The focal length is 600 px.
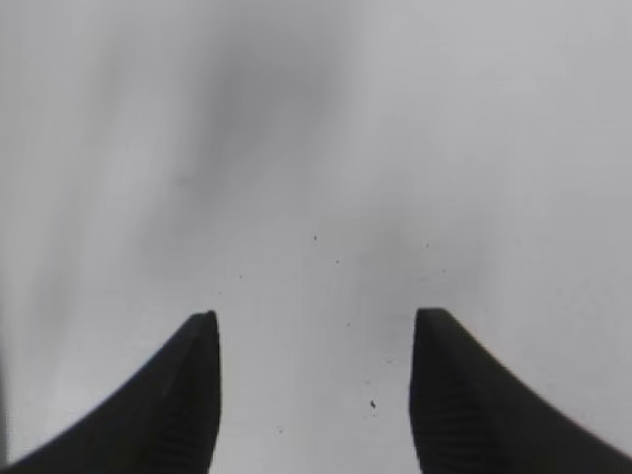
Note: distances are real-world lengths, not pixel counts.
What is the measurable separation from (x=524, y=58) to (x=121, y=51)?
0.14 metres

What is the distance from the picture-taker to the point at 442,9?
22.0 cm

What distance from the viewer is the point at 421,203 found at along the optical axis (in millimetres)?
213

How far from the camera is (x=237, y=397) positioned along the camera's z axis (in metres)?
0.20

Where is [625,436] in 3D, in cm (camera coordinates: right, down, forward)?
(11.0, 7.1, 21.8)

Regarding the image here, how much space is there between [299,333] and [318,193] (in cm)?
4.8

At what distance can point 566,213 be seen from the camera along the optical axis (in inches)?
8.70

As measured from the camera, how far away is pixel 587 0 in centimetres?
22.9

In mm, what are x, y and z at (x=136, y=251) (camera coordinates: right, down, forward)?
(-58, 5, 197)

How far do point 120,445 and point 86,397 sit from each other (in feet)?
0.42

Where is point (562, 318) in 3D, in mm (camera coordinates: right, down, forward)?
(88, 29, 218)

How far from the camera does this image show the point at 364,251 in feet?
0.69

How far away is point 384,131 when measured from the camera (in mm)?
213

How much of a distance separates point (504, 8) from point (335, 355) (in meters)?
0.14

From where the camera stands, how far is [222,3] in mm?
207

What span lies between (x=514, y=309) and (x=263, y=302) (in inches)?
3.51

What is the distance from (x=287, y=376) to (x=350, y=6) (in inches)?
5.15

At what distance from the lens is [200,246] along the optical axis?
0.20 metres
